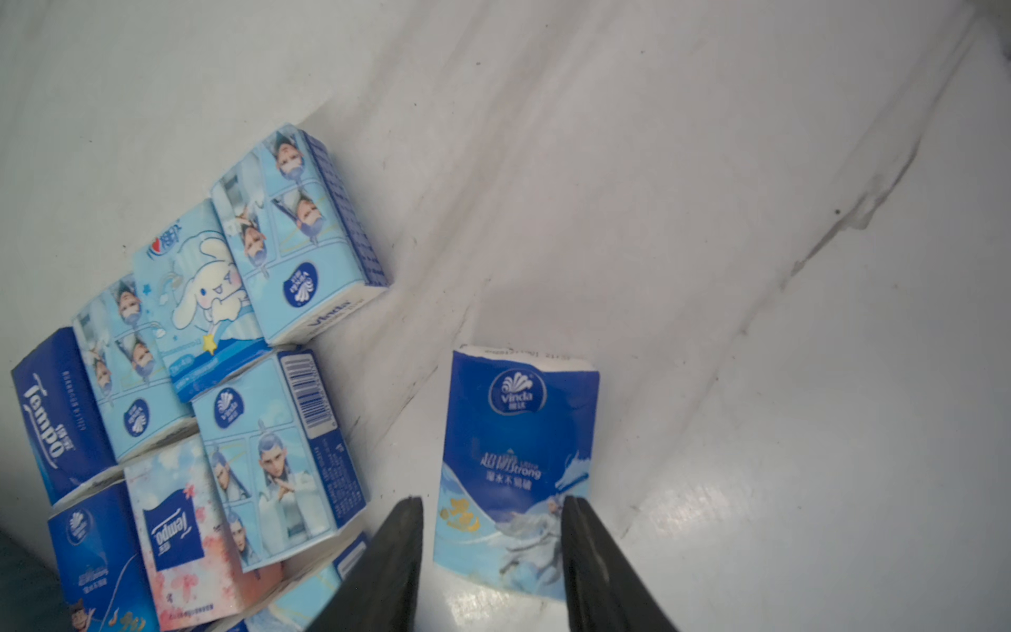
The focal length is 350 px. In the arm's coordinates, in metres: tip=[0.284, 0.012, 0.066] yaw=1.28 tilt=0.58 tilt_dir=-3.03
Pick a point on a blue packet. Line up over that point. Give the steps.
Blue packet: at (514, 464)
Where the gripper would land: (502, 498)
Offset right in the image ≈ 0.003 m
Offset up in the image ≈ 0.009 m
Image right, in the arm's axes = (cos(yaw), sin(yaw)) = (cos(1.28), sin(1.28)) = (0.287, 0.958)
Image up, in the arm's axes = (-sin(yaw), cos(yaw)) = (-0.958, 0.287)
Move = offset right · image right + offset up · image up = 0.003 · (0.287, 0.958) + 0.009 · (-0.958, 0.287) = (-0.008, 0.005) m
New position = tip + move = (0.284, 0.012) + (-0.008, 0.005) = (0.276, 0.017) m
Length of the move = √((-0.008)² + 0.005²) = 0.009 m
Lined up before moving (within 0.02 m)? 0.009 < 0.02, so yes
